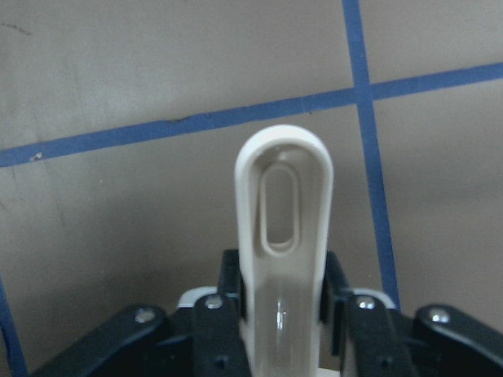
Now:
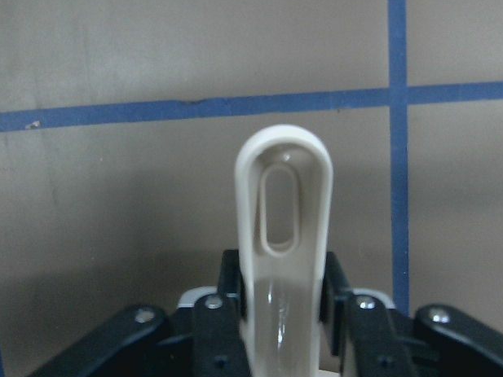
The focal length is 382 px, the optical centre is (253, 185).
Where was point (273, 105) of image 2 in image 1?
[251, 115]
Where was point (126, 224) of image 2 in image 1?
[130, 237]
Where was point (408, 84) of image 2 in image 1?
[371, 82]
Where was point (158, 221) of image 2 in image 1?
[158, 232]
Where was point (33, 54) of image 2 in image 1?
[30, 94]
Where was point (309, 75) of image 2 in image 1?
[280, 84]
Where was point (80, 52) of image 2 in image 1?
[72, 87]
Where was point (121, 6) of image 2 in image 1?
[104, 42]
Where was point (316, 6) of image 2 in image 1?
[279, 22]
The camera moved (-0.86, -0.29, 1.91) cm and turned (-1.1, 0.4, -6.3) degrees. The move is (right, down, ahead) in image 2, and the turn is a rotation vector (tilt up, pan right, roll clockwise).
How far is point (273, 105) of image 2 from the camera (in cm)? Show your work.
In image 1: (251, 115)
Lens distortion: small
With the camera's turn undone = (251, 115) rotated by (1.1, -0.4, 6.3) degrees = (256, 107)
Parallax in x = 256 - 273 = -17 px
Pixels from centre = 256 - 253 = 3 px
Depth = (focal length * move right - pixels from centre * move ahead) / parallax = (382 * (-0.86) - 3 * 1.91) / (-17) = (-328.52 - 5.73) / (-17) = -334.25 / (-17) = 19.7 cm
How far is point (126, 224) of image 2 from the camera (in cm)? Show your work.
In image 1: (130, 237)
Lens distortion: small
With the camera's turn undone = (130, 237) rotated by (1.1, -0.4, 6.3) degrees = (123, 216)
Parallax in y = 216 - 224 = -8 px, too small to triangulate
Depth by eye ~ 20.6 cm
